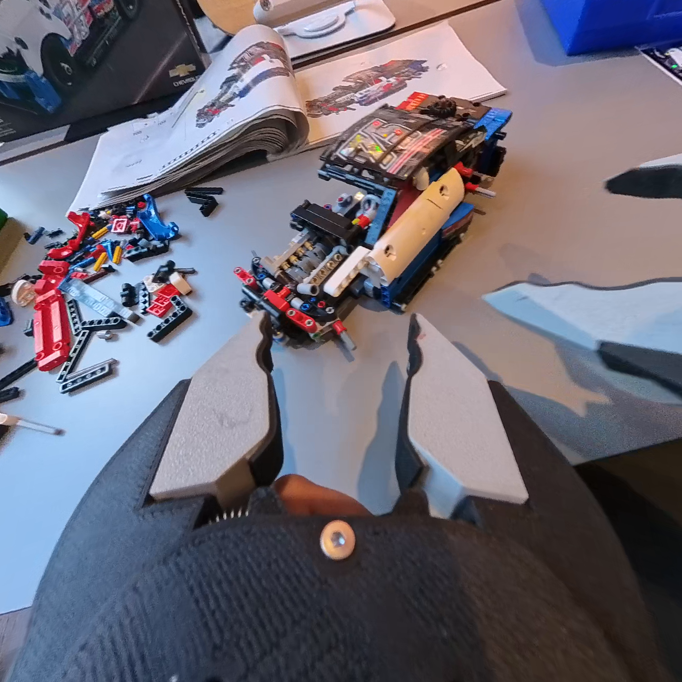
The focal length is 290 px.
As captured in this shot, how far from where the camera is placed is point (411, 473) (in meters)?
0.07

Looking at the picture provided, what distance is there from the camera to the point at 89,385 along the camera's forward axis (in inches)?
8.99

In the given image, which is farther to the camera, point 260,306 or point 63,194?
point 63,194

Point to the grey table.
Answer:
(184, 369)

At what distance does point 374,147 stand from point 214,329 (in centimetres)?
17.9

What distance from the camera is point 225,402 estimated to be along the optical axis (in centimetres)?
8.2

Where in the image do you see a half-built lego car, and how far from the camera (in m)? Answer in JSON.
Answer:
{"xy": [372, 236], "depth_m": 0.181}

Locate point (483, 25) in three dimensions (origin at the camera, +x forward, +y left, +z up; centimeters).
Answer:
(39.0, -19.4, 43.0)

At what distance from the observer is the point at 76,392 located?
22.7 cm

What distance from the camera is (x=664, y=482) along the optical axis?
0.14 meters

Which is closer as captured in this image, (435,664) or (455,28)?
(435,664)

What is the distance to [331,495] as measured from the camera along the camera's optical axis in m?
0.16

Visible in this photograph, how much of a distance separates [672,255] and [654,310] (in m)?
0.17

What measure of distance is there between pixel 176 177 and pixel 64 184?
203 millimetres

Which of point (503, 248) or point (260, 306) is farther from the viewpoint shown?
point (503, 248)

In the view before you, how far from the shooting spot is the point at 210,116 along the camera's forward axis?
0.33m

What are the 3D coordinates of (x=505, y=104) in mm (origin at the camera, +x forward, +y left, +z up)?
(302, -174, 250)

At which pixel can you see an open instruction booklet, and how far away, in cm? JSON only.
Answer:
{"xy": [228, 111], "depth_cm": 31.2}

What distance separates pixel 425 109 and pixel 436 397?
247mm

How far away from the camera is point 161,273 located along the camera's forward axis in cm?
25.3
